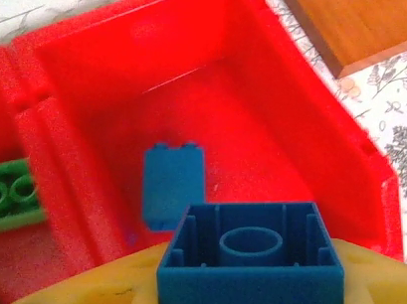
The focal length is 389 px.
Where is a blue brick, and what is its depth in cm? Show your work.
Pixel: (248, 288)
Edge pixels: (157, 280), (343, 280)
Span in the image = 343 - 157 = 186 px
Physical span ~ 3.2 cm
Distance from the camera = focal length * physical span / span in the image = 389 * 3.2 / 186 = 6.7 cm
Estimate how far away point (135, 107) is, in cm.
25.0
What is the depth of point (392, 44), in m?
0.268
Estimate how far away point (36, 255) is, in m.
0.209
